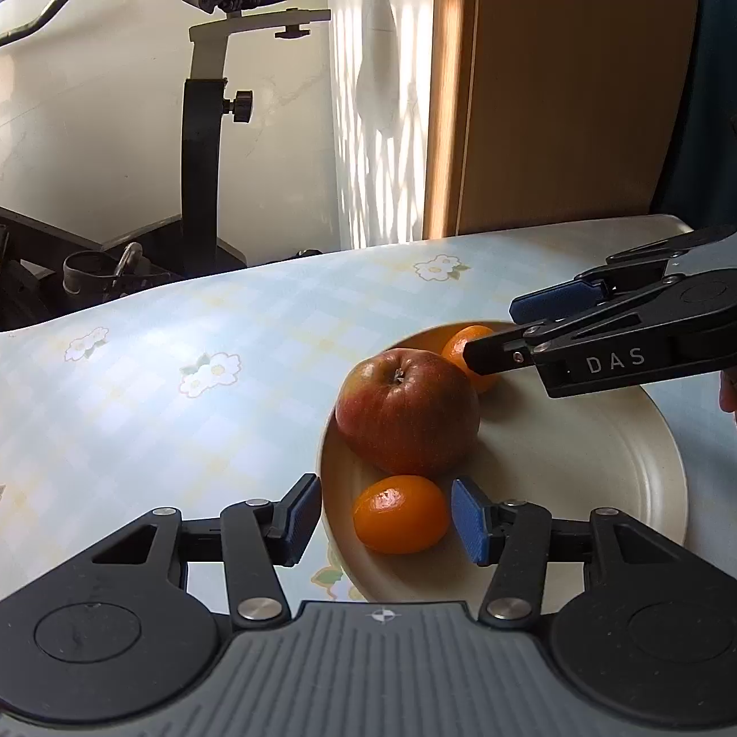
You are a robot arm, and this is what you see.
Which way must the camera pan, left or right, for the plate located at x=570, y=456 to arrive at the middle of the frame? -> right
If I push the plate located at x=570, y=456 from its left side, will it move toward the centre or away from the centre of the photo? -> away from the centre
